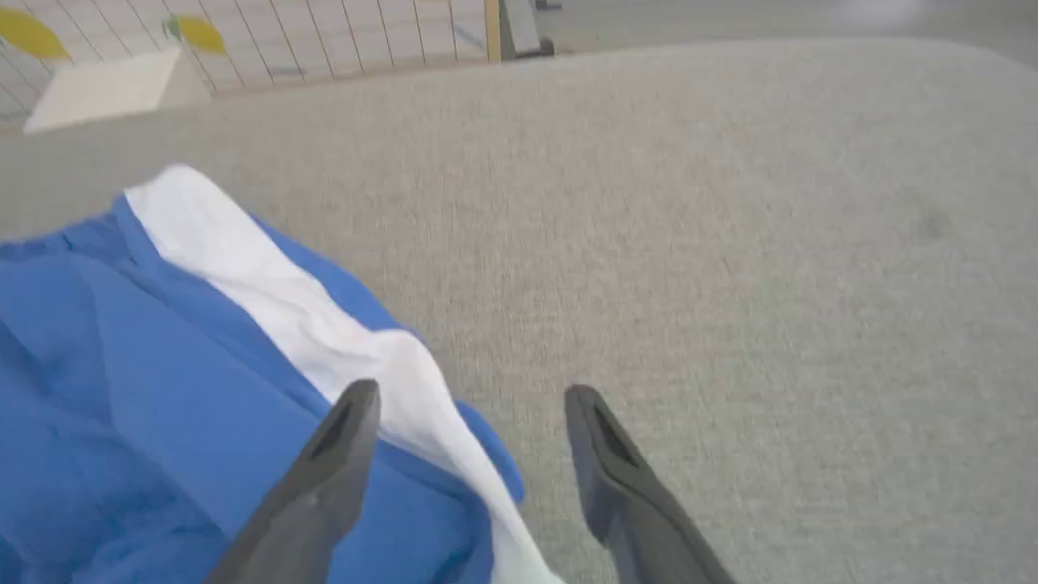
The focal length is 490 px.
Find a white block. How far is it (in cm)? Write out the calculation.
Pixel: (99, 90)
Edges: (38, 101), (196, 73)
Size in pixels = √((196 - 38)² + (101 - 73)²) = 160 px
True size ≈ 23.8 cm
Distance from the camera = focal length × true size / size in pixels = 490 × 23.8 / 160 = 72.9 cm
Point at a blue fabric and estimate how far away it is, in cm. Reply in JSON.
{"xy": [64, 435], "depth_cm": 15.4}
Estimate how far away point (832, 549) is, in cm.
14.3
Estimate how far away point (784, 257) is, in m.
0.191
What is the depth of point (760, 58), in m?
0.261
